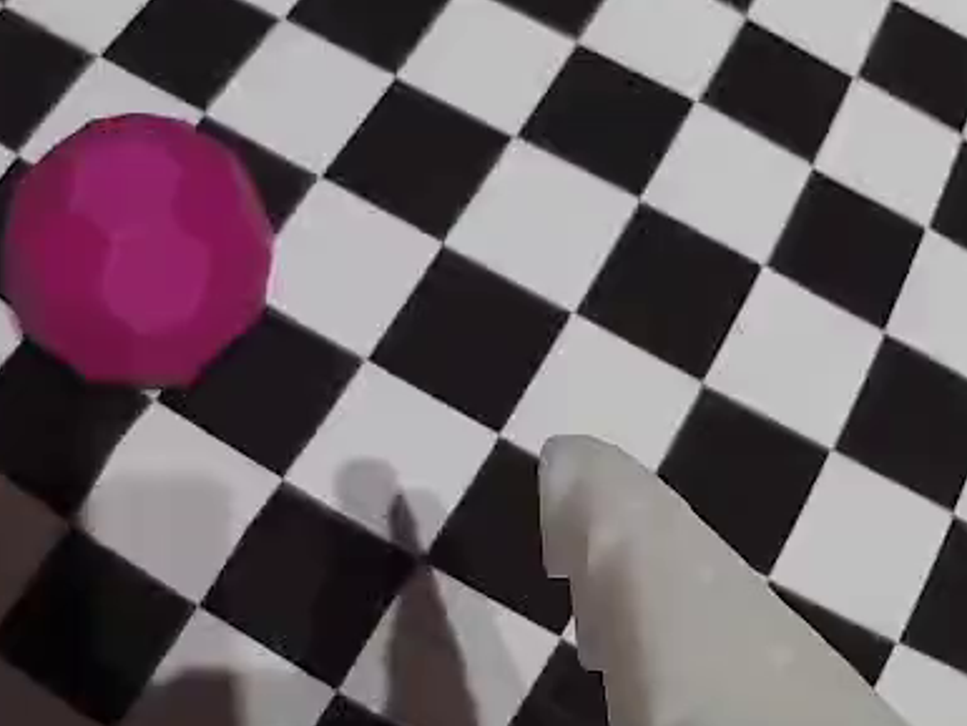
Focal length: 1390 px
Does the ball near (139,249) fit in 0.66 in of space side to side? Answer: no
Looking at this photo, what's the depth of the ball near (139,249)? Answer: ~15.5 cm
